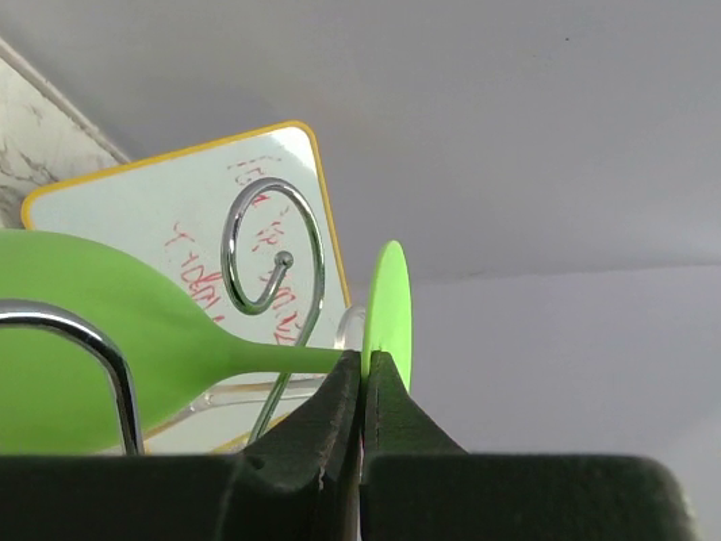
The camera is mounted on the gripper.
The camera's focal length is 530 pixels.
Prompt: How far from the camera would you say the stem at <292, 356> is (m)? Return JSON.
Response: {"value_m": 0.165}

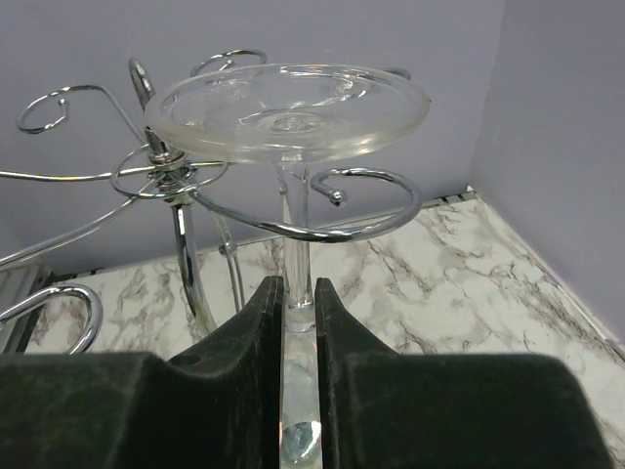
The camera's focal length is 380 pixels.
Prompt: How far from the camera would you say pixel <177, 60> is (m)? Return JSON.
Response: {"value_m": 0.464}

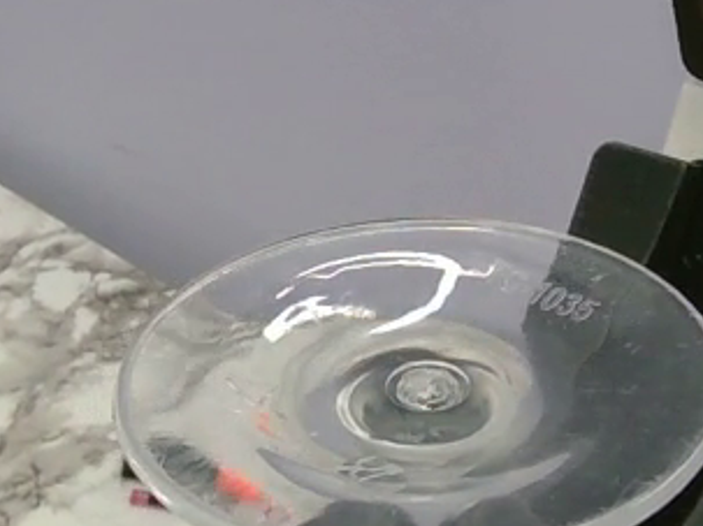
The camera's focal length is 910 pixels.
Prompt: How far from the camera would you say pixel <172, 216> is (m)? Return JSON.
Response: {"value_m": 0.851}

